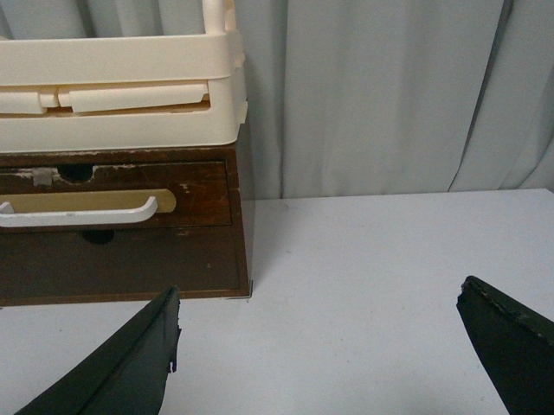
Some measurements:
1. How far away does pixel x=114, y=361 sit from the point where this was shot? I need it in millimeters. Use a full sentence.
From where the picture was taken, pixel x=114, y=361 is about 71 millimeters away.
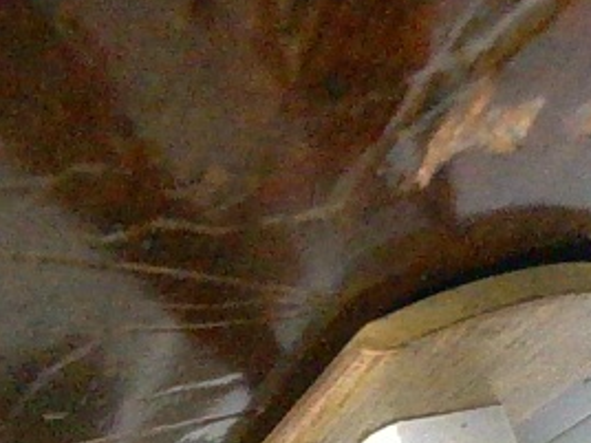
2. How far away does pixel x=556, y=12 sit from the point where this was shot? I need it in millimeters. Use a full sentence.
From where the picture was taken, pixel x=556, y=12 is about 44 millimeters away.
